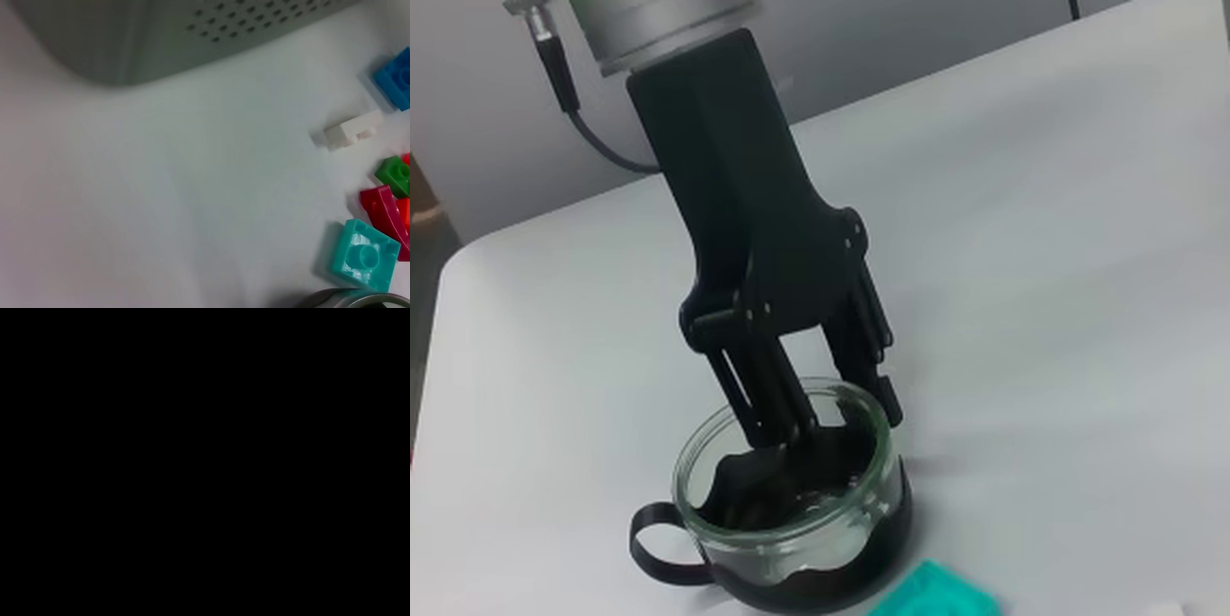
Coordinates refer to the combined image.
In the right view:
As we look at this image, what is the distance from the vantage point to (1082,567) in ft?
1.339

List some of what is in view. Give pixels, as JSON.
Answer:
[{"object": "glass teacup", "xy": [787, 505]}]

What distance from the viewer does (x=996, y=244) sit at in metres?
0.564

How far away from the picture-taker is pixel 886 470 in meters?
0.409

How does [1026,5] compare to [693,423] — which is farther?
[1026,5]

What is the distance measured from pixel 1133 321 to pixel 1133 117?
15.1cm

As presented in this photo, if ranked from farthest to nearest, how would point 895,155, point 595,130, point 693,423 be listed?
point 595,130 → point 895,155 → point 693,423

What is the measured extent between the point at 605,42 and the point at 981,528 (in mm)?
197

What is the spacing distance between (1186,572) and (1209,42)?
0.333m

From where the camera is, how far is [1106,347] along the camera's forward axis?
48.7 centimetres

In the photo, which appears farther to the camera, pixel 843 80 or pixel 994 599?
pixel 843 80

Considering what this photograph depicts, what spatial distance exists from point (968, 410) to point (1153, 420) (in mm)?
69

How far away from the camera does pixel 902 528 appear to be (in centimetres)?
42.5

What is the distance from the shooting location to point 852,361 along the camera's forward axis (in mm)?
459

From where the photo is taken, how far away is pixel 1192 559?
398mm

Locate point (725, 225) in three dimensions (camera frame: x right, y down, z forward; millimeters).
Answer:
(-29, -26, 404)

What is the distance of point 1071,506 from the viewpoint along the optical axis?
42.9 cm

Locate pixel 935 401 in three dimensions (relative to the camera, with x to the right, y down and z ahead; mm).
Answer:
(44, 36, 493)
